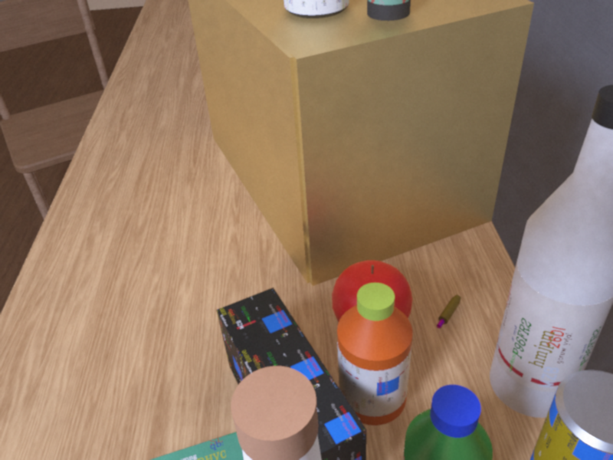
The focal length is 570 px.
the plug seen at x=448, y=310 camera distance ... 608 millimetres.
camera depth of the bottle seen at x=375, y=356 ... 459 millimetres.
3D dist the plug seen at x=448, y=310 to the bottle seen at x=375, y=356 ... 178 millimetres.
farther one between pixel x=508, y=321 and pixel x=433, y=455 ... Pixel x=508, y=321.
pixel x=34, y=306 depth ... 663 millimetres.
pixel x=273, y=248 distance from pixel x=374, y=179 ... 177 millimetres.
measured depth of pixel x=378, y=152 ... 586 millimetres.
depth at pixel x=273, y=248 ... 717 millimetres.
